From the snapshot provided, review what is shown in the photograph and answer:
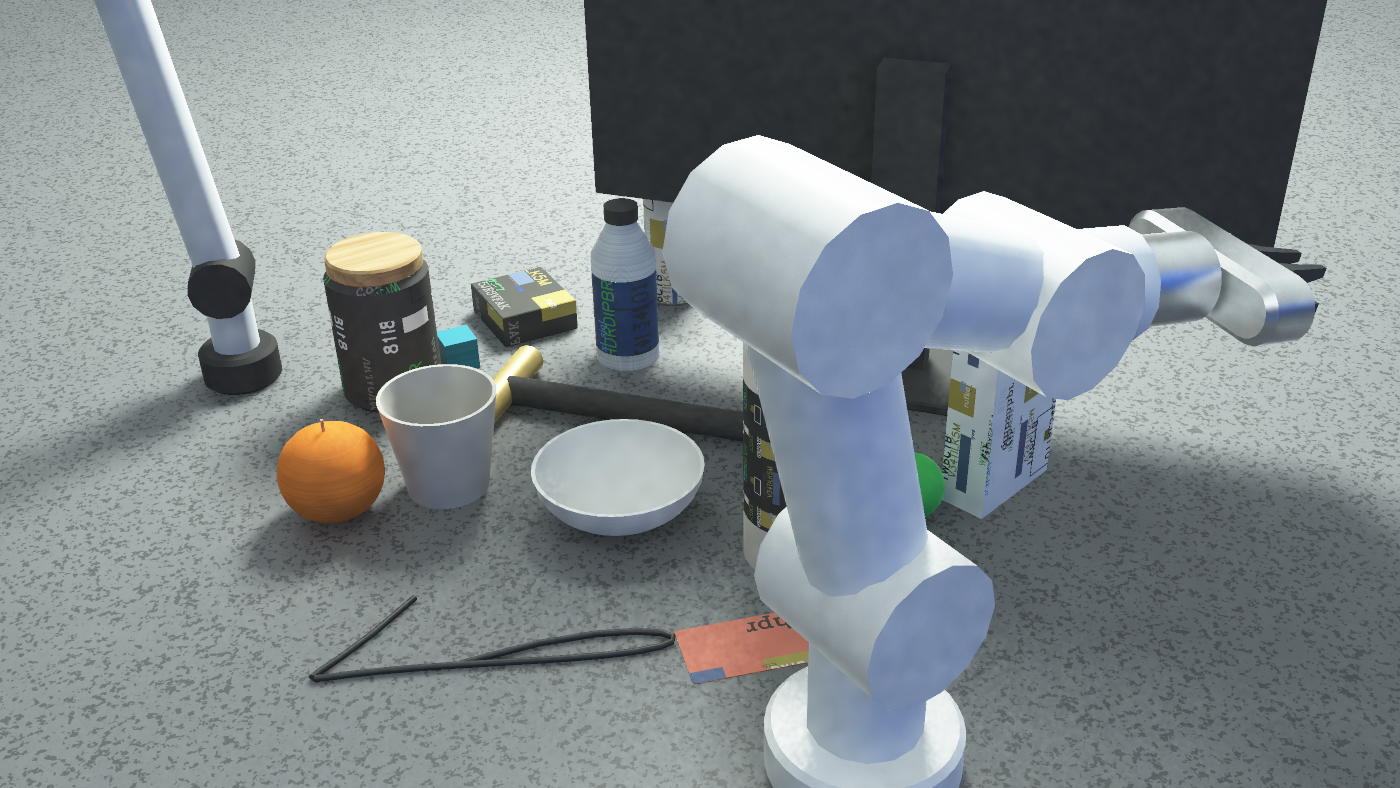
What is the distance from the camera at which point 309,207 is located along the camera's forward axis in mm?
1587

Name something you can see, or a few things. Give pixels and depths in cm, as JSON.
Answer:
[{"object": "monitor", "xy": [968, 104], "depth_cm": 112.1}, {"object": "box", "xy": [524, 306], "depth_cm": 130.0}]

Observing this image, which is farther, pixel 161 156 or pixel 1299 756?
pixel 161 156

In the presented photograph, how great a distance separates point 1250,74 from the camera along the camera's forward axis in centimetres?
103.7

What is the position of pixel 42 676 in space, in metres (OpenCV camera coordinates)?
(-0.439, 0.188, 0.925)

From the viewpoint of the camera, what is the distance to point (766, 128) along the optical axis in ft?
3.912

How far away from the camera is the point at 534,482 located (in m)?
1.037

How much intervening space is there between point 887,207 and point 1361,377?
819mm

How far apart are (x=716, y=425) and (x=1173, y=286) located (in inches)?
16.88

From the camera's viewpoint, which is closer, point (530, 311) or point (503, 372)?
point (503, 372)

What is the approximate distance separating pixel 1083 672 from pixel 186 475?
28.03 inches

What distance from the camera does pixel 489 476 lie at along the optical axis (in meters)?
1.100

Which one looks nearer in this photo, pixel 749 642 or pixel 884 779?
pixel 884 779

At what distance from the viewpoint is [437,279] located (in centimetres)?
142.3

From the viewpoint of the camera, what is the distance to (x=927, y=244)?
60.6cm

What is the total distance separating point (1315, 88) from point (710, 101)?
1073 millimetres

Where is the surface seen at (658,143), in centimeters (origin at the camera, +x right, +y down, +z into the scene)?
(-3.7, -22.3, 123.5)

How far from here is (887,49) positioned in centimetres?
112.2
